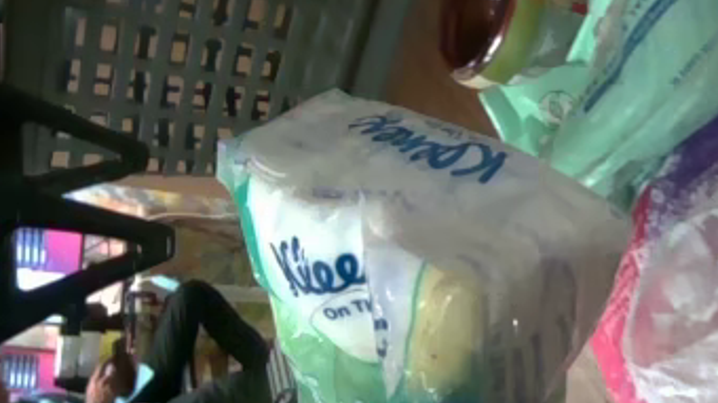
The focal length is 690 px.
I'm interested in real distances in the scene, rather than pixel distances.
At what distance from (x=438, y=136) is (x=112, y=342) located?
7.790 feet

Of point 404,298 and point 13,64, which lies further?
point 13,64

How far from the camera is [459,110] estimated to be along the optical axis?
1.525 ft

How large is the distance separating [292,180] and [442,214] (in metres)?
0.026

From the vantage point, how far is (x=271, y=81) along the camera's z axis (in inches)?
21.89

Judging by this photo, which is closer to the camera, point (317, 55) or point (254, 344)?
point (317, 55)

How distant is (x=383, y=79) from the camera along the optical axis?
59.7 centimetres

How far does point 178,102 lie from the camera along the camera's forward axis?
0.543 m

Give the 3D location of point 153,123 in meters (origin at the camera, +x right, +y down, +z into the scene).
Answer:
(-0.152, -0.059, 0.546)

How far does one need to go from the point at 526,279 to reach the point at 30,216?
0.813 ft

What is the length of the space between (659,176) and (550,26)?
8.2 cm

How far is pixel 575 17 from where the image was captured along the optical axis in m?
0.261

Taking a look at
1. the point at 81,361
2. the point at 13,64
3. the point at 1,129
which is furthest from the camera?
the point at 81,361

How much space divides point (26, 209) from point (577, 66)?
0.708 feet

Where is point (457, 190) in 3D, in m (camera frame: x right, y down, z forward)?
(0.014, -0.002, 0.097)

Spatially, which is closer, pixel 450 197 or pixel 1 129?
pixel 450 197

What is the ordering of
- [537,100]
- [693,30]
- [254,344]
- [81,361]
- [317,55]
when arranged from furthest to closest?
1. [81,361]
2. [254,344]
3. [317,55]
4. [537,100]
5. [693,30]

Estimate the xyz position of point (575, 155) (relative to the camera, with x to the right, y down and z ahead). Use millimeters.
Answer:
(68, -15, 209)

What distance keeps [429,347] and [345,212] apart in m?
0.025

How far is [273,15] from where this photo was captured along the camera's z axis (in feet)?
1.720

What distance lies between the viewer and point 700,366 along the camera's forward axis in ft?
0.571

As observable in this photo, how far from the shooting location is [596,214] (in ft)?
0.309

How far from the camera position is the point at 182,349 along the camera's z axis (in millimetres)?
2013
